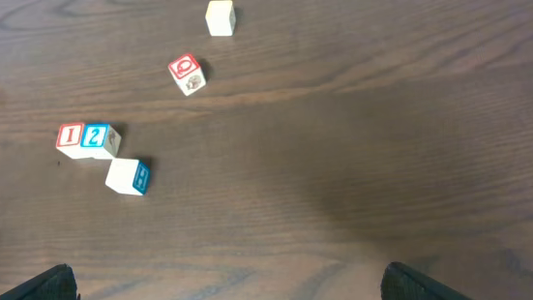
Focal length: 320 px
What's the minimum gripper opening that fits around the block at (127, 180)?
A) 29 mm
B) 41 mm
B) 41 mm

